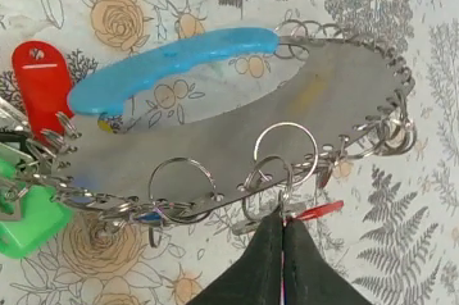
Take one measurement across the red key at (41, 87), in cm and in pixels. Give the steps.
Physical size ≈ 2.1 cm
Edges: (21, 94), (71, 79)
Size in pixels = √((71 - 21)² + (94 - 79)²) = 52 px
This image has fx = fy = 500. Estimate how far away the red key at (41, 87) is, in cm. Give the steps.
Depth = focal length · physical size / size in pixels = 500 · 2.1 / 52 = 20.2 cm
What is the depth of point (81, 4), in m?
0.232
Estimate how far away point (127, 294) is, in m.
0.248
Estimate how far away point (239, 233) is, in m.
0.288
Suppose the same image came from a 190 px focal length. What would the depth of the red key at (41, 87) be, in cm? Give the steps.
Depth = focal length · physical size / size in pixels = 190 · 2.1 / 52 = 7.7 cm
